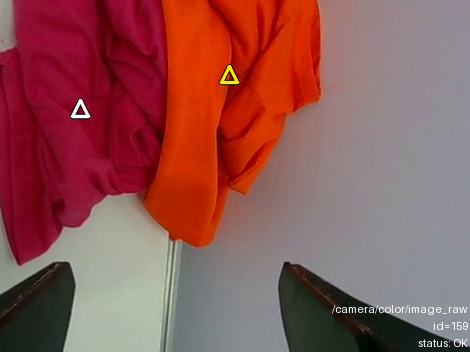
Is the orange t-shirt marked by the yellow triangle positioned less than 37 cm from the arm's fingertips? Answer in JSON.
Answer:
{"value": true}
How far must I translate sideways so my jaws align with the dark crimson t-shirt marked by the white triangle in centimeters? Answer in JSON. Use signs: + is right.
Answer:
{"right_cm": -6.9}
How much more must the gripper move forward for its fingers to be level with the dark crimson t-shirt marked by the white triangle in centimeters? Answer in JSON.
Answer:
{"value_cm": 18.9}
